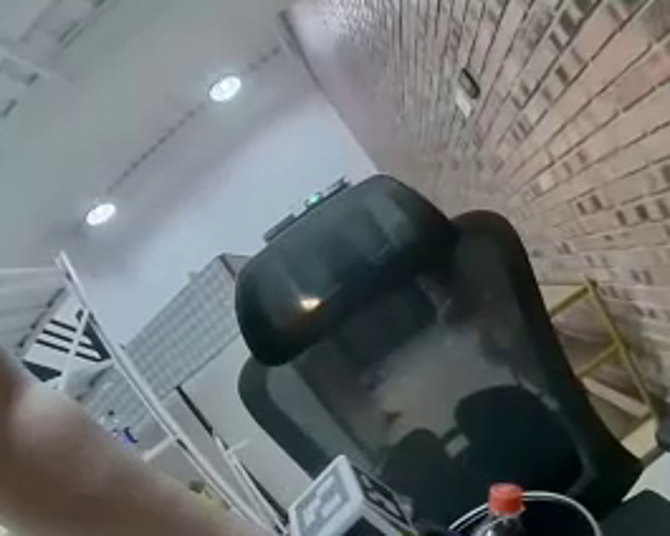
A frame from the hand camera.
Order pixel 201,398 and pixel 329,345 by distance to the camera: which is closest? pixel 329,345
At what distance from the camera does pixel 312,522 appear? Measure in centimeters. 24.6
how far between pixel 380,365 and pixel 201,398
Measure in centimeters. 272.5
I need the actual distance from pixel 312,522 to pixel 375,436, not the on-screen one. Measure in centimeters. 32.2
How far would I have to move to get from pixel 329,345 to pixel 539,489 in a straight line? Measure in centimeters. 40.0
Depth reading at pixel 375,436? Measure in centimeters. 54.9
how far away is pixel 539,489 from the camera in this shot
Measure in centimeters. 45.4
